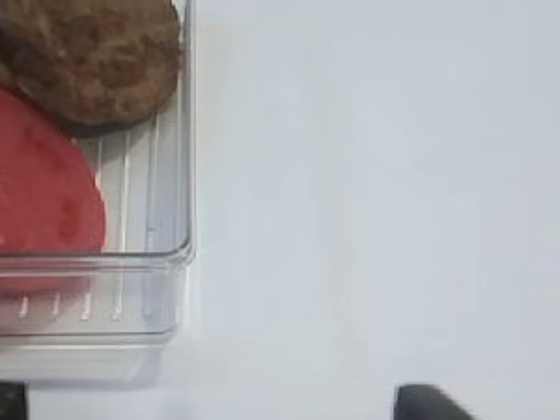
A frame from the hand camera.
[request] I need to know: is the spot at 338,109 nearer the camera than the spot at 126,353 is? Yes or no?
[reply] no
[request] What's the range from the camera to the spot at 126,174?
[reply] 360 millimetres
[request] Tell me the distance between the spot at 514,256 and the spot at 126,174.
[reply] 152 millimetres
[request] Looking at this photo, what's the depth of the spot at 396,8?
[reply] 440 millimetres
